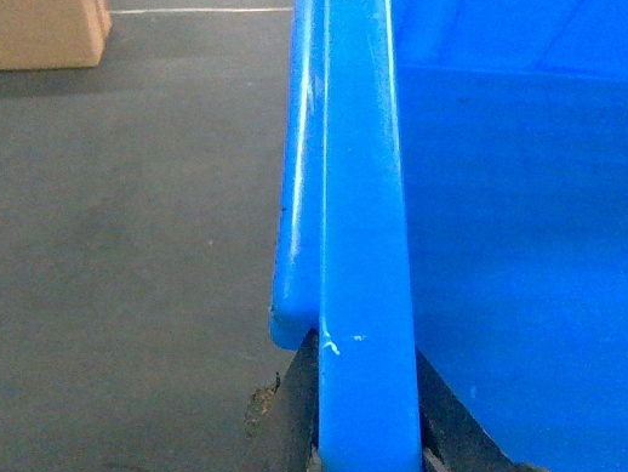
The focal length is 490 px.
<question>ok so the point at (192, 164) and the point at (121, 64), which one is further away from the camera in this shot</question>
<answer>The point at (121, 64)</answer>
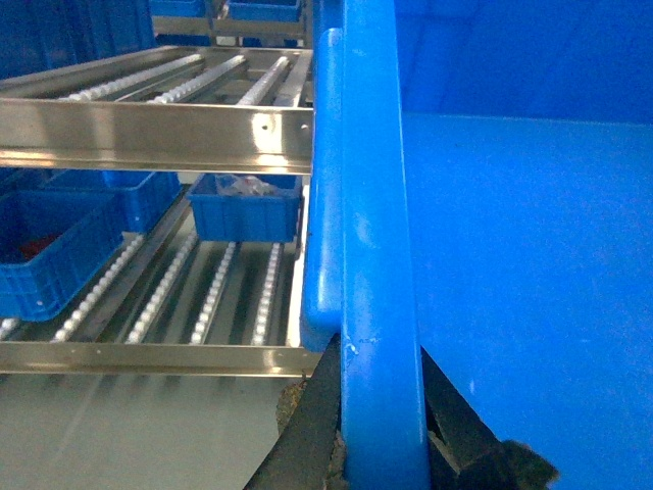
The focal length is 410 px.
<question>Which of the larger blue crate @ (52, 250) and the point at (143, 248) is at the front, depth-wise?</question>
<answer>The larger blue crate @ (52, 250)</answer>
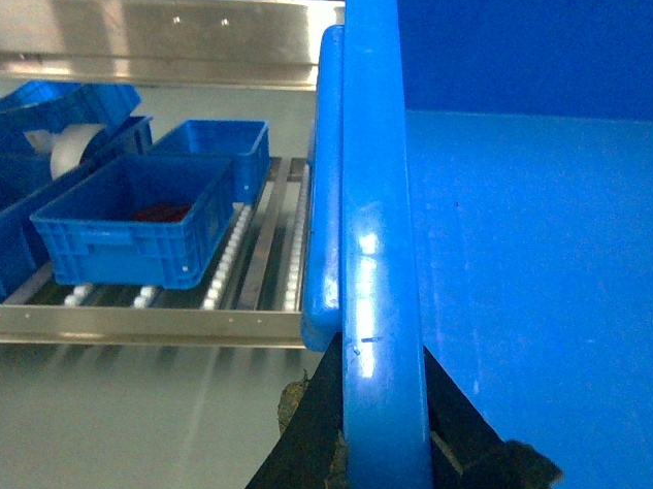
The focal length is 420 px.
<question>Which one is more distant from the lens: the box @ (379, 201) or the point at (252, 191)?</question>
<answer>The point at (252, 191)</answer>
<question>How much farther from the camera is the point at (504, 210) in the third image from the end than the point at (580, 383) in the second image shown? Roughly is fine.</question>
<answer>4cm</answer>
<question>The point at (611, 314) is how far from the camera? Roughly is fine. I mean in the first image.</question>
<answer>About 25cm</answer>
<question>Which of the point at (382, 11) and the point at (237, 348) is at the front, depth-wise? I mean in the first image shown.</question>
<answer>The point at (382, 11)</answer>
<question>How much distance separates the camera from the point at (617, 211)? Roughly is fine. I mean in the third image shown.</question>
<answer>About 28cm</answer>
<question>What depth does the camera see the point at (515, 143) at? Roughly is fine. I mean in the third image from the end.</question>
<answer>About 29cm</answer>
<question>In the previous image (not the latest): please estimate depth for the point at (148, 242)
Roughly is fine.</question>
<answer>About 142cm</answer>
